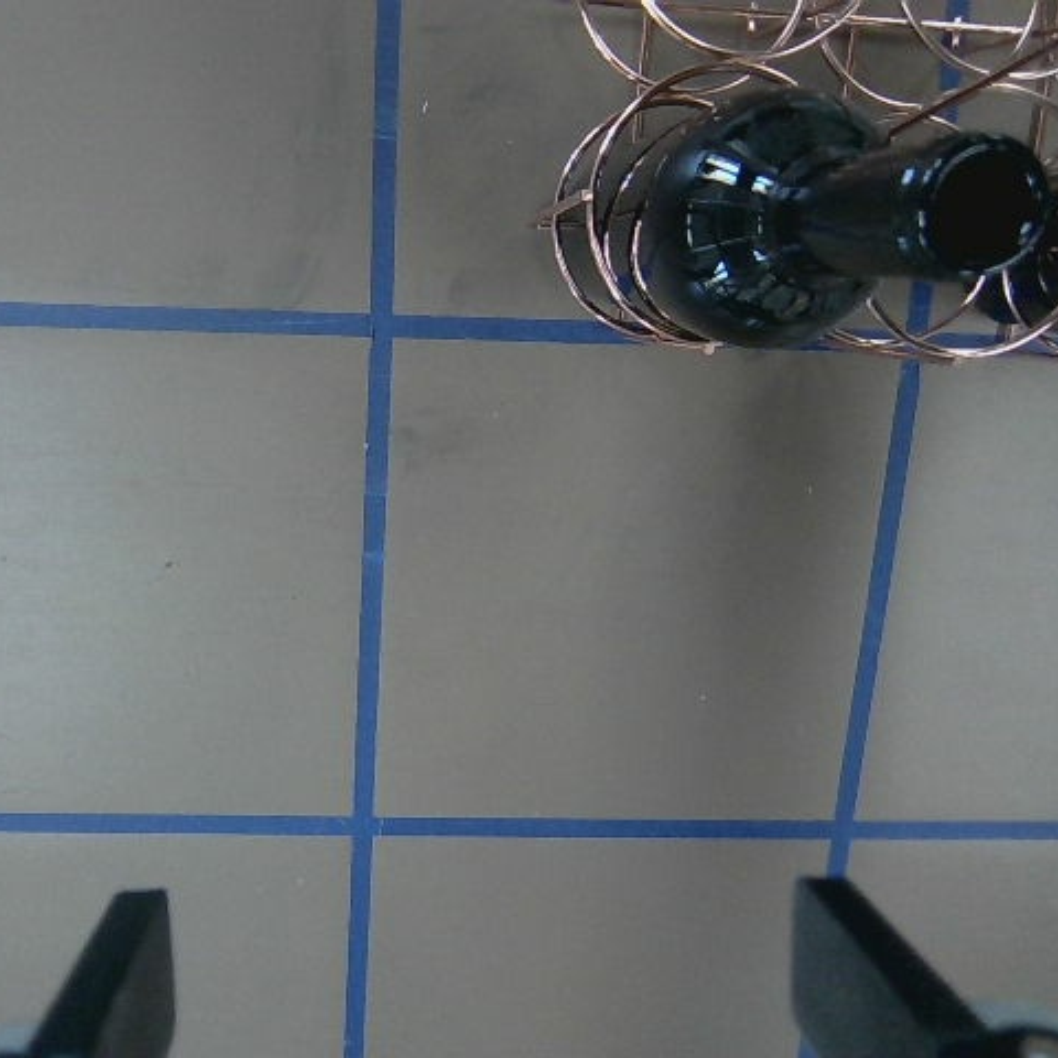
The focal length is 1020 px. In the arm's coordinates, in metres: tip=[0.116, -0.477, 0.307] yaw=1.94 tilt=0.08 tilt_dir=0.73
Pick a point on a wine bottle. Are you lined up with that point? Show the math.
Wine bottle: pixel (779, 208)
Where the gripper would land: (406, 541)
Gap right in the image ≈ 0.090 m
Gap up in the image ≈ 0.121 m
Image right, in the arm's axes = (cos(yaw), sin(yaw)) = (cos(1.94), sin(1.94)) = (-0.361, 0.933)
Image up, in the arm's axes = (-sin(yaw), cos(yaw)) = (-0.933, -0.361)
Move = gap right × image right + gap up × image up = 0.090 × (-0.361, 0.933) + 0.121 × (-0.933, -0.361) = (-0.145, 0.040) m
Target = tip + move = (0.116, -0.477) + (-0.145, 0.040) = (-0.029, -0.437) m
Length of the move = √((-0.145)² + 0.040²) = 0.150 m
Lined up (within 0.02 m)? 0.150 ≥ 0.02, so no
